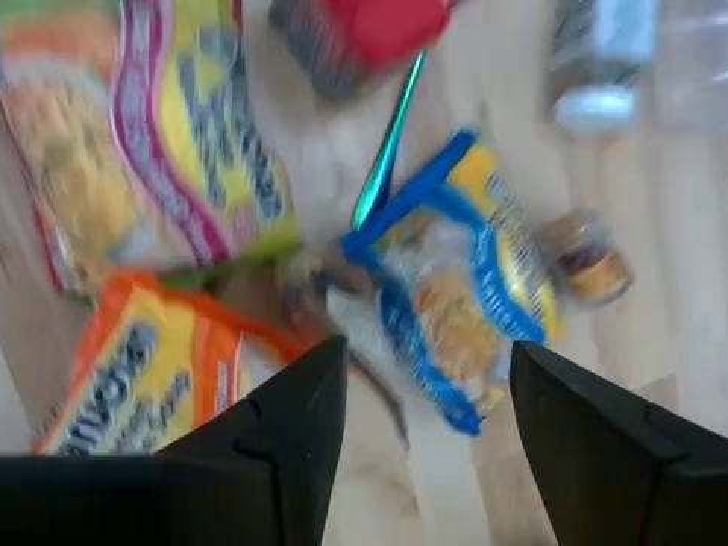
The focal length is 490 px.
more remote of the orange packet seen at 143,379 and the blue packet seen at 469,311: The blue packet
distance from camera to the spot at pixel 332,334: 27.9 cm
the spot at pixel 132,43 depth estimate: 21.5 cm
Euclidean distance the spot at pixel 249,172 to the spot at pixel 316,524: 17.9 cm
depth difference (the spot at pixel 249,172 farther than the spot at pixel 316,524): 15.0 cm
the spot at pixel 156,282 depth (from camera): 21.4 cm
